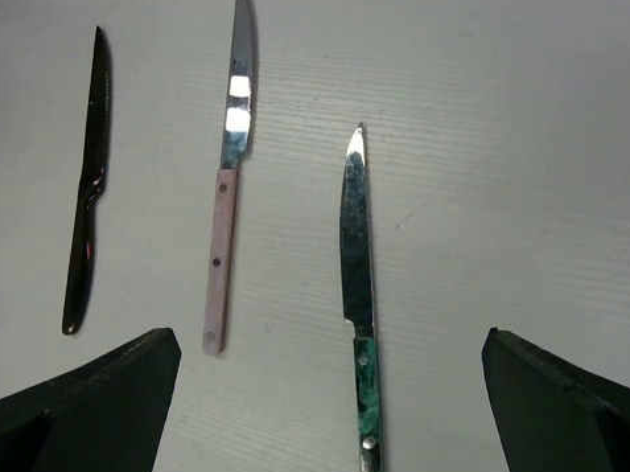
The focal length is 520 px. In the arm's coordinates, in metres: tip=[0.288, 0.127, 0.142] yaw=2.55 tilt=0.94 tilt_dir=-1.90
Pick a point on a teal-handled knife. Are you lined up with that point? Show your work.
Teal-handled knife: at (355, 266)
Going straight down, the gripper lands at: (418, 316)
Error right in the image ≈ -0.034 m
Error up in the image ≈ 0.028 m
Image right, in the arm's axes = (cos(yaw), sin(yaw)) = (cos(2.55), sin(2.55)) = (-0.830, 0.558)
Image up, in the arm's axes = (-sin(yaw), cos(yaw)) = (-0.558, -0.830)
Move = error right · image right + error up · image up = -0.034 · (-0.830, 0.558) + 0.028 · (-0.558, -0.830) = (0.013, -0.042) m
New position = tip + move = (0.288, 0.127) + (0.013, -0.042) = (0.301, 0.085) m
Distance to move = √(0.013² + (-0.042)²) = 0.044 m
Lined up (within 0.02 m)? 0.044 ≥ 0.02, so no
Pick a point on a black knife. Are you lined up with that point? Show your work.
Black knife: at (98, 127)
Going straight down, the gripper lands at: (418, 316)
Error right in the image ≈ -0.220 m
Error up in the image ≈ 0.128 m
Image right, in the arm's axes = (cos(yaw), sin(yaw)) = (cos(2.55), sin(2.55)) = (-0.830, 0.558)
Image up, in the arm's axes = (-sin(yaw), cos(yaw)) = (-0.558, -0.830)
Move = error right · image right + error up · image up = -0.220 · (-0.830, 0.558) + 0.128 · (-0.558, -0.830) = (0.111, -0.229) m
New position = tip + move = (0.288, 0.127) + (0.111, -0.229) = (0.399, -0.102) m
Distance to move = √(0.111² + (-0.229)²) = 0.254 m
Lined up (within 0.02 m)? 0.254 ≥ 0.02, so no
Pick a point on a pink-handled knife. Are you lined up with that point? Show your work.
Pink-handled knife: at (242, 68)
Going straight down, the gripper lands at: (418, 316)
Error right in the image ≈ -0.107 m
Error up in the image ≈ 0.152 m
Image right, in the arm's axes = (cos(yaw), sin(yaw)) = (cos(2.55), sin(2.55)) = (-0.830, 0.558)
Image up, in the arm's axes = (-sin(yaw), cos(yaw)) = (-0.558, -0.830)
Move = error right · image right + error up · image up = -0.107 · (-0.830, 0.558) + 0.152 · (-0.558, -0.830) = (0.004, -0.186) m
New position = tip + move = (0.288, 0.127) + (0.004, -0.186) = (0.292, -0.059) m
Distance to move = √(0.004² + (-0.186)²) = 0.186 m
Lined up (within 0.02 m)? 0.186 ≥ 0.02, so no
